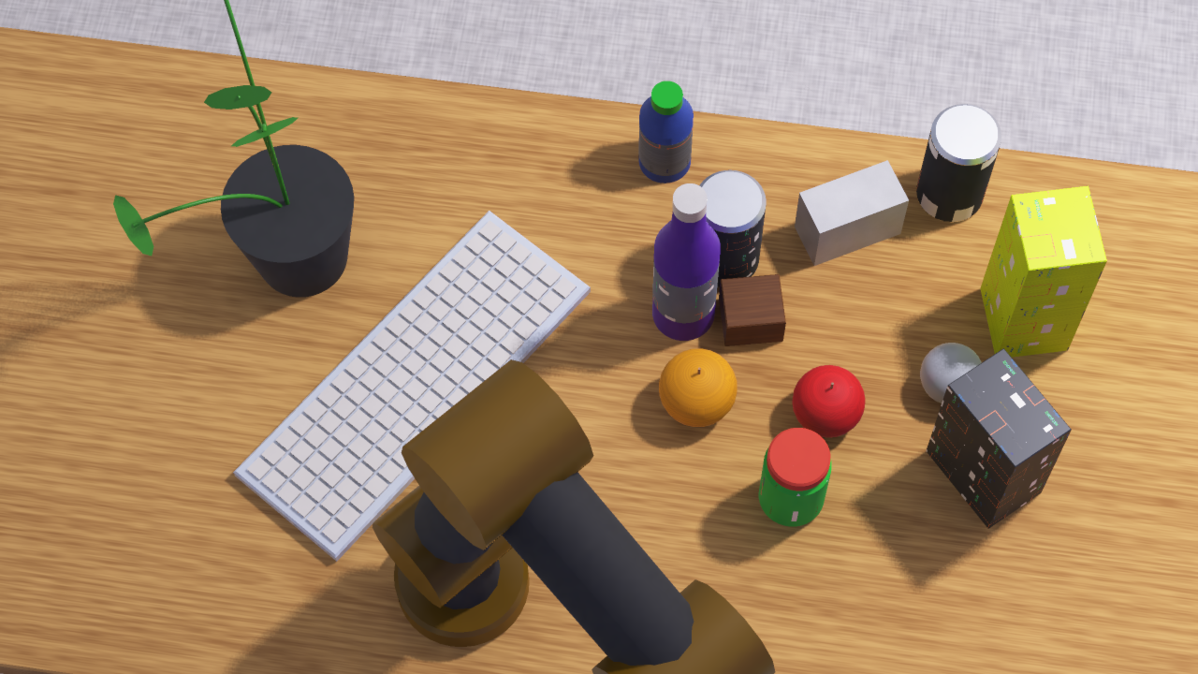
Say whether the spot at pixel <264, 52> sits closer to the lens than the box at <997, 438> does. Answer yes or no. Answer: No
Distance, the block at <851, 212> to the bottle at <665, 134>? Answer: About 0.19 meters
What's the z-distance of the bottle at <665, 134> from the camera? Answer: About 2.13 meters
Pick the farther one: the spot at pixel <765, 104> or the spot at pixel <477, 323>. Answer: The spot at pixel <765, 104>
From where this photo was taken, how far away is the keyboard at <408, 382>? Answer: About 2.11 meters
What's the depth to the spot at pixel <773, 483>? Answer: About 1.98 meters
